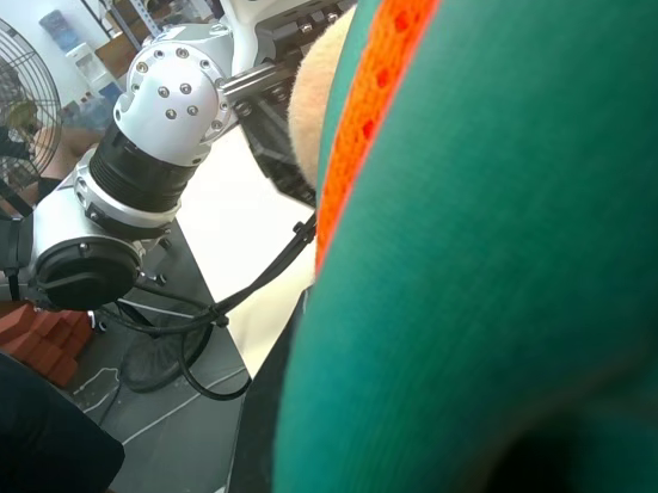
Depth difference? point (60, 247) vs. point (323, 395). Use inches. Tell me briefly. 8.3 inches, approximately.
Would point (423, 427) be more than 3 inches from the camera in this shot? No.
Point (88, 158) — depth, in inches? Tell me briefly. It's about 11.1 inches away.
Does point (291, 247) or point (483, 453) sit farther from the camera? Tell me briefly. Point (291, 247) is deeper.
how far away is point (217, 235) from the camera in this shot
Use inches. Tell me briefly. Roughly 21.7 inches from the viewpoint.
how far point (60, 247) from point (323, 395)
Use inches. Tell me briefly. I'd say 10.3 inches.
